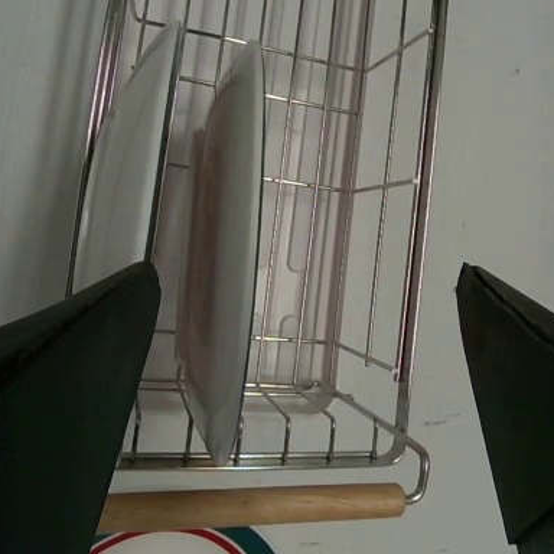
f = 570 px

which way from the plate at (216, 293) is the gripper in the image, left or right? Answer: right
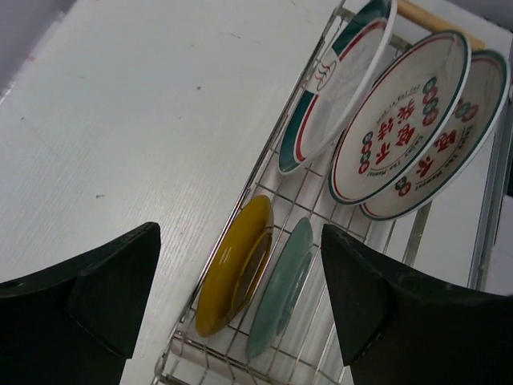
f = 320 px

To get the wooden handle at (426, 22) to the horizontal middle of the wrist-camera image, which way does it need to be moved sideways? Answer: left
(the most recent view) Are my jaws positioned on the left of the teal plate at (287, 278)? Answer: yep
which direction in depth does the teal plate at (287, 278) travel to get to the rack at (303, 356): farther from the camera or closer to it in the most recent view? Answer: farther
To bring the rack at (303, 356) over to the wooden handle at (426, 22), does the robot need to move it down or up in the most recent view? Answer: up
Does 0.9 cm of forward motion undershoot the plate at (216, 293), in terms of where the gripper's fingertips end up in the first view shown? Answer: yep
